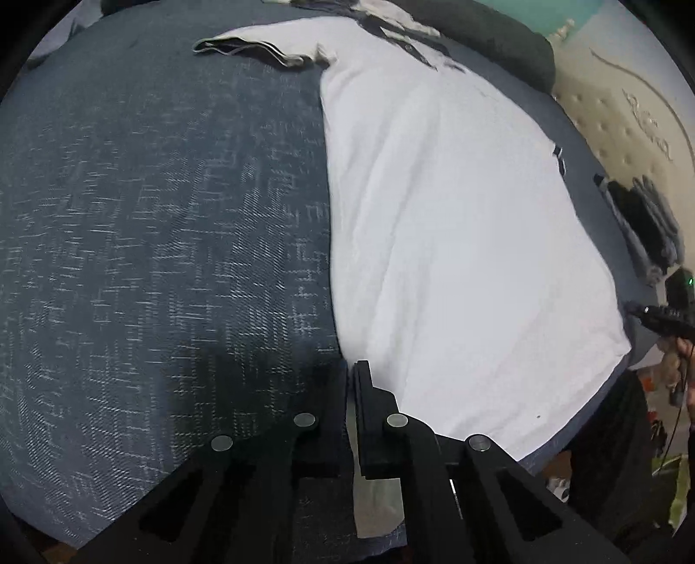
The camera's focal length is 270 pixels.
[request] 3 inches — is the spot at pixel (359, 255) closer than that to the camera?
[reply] No.
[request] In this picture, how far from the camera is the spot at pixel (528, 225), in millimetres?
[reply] 226 millimetres.
